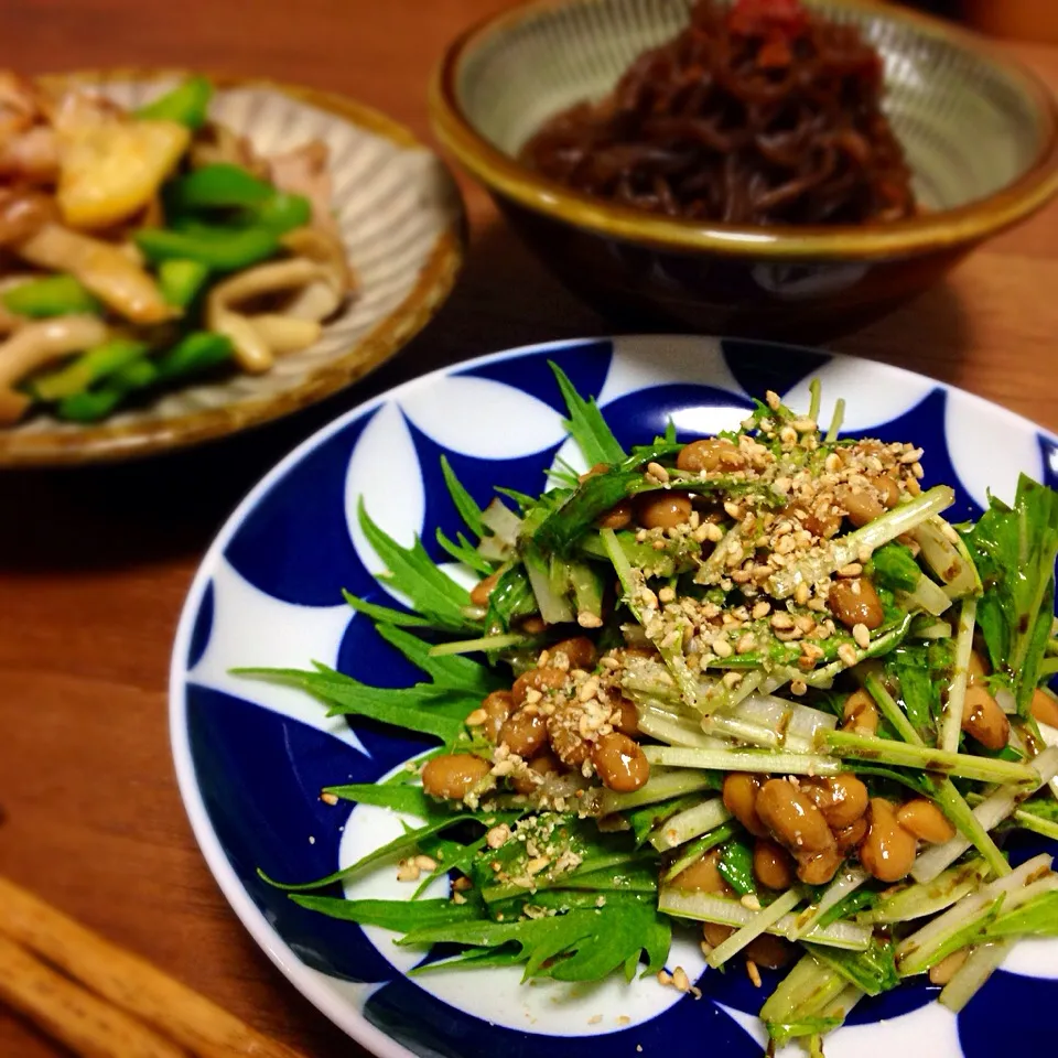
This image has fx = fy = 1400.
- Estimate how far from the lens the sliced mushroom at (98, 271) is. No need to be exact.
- The sliced mushroom at (98, 271) sits about 315mm away.
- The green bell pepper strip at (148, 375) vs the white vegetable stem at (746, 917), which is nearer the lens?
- Should be the white vegetable stem.
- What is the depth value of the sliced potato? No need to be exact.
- It's about 326mm away.
